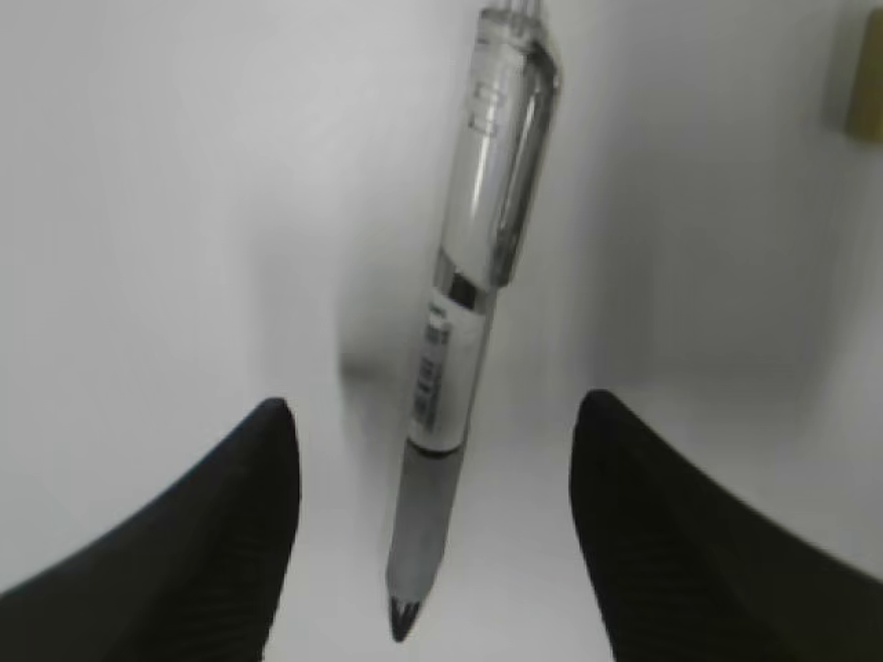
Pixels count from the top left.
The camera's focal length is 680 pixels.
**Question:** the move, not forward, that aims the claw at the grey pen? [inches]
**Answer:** Right by 0.5 inches; up by 2.4 inches

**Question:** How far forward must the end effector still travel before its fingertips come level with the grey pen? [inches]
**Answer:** 0.7 inches

